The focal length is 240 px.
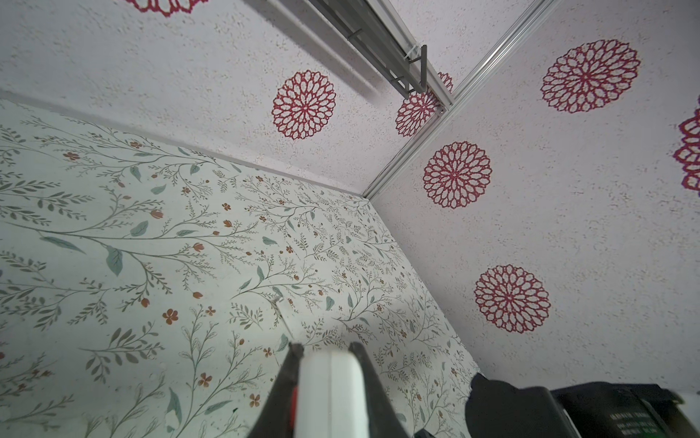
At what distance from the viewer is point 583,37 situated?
633 mm

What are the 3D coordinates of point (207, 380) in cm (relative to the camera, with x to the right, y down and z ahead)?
(-13.5, 17.1, 27.4)

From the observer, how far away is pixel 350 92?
642 mm

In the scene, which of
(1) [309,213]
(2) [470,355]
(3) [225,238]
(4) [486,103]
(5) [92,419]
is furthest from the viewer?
(4) [486,103]

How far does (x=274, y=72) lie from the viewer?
52.1cm

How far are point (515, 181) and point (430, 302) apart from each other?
0.408 meters

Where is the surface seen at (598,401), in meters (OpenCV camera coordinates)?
(0.244, 0.155, 0.221)

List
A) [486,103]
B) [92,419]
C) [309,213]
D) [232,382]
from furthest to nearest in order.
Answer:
[486,103], [309,213], [232,382], [92,419]

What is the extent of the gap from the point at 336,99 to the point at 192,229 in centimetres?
46.0

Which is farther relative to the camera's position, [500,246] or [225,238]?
[500,246]

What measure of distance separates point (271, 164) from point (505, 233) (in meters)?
0.696

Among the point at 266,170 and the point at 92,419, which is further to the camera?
the point at 266,170

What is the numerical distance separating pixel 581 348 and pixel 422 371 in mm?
421

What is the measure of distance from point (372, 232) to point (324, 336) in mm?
428

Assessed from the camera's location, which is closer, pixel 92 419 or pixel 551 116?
pixel 92 419

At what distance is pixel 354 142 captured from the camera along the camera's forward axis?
2.562 ft

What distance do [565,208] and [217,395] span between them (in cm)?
83.8

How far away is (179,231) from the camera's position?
36.8 centimetres

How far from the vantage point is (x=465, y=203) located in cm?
78.3

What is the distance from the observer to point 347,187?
0.921 metres

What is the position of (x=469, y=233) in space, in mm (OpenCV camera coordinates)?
(442, 49, 767)

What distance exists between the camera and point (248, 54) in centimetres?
47.4

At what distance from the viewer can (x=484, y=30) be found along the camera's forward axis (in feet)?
2.237
